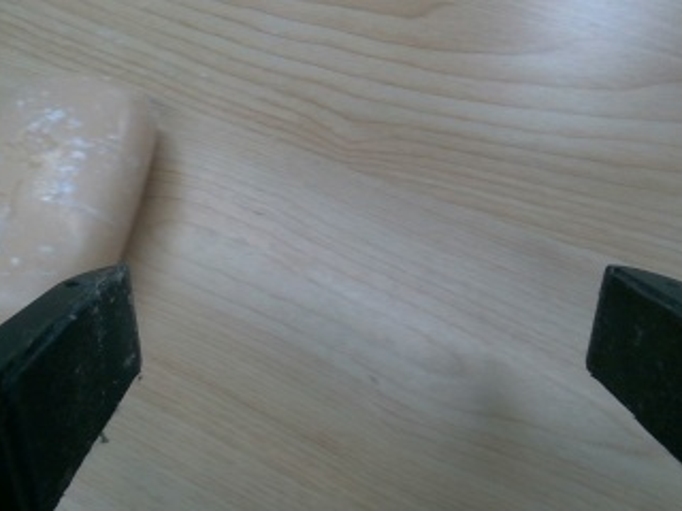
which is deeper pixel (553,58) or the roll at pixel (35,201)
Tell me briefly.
pixel (553,58)

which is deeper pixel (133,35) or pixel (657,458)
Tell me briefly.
pixel (133,35)

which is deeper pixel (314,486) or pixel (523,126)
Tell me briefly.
pixel (523,126)

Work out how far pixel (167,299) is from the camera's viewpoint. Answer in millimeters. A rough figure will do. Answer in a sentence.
It's about 138 mm away.

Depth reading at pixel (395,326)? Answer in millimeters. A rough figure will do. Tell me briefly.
132 mm.

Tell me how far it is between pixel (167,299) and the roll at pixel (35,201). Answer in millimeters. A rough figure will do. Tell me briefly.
About 44 mm.

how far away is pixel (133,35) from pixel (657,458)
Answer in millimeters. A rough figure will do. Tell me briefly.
approx 224 mm

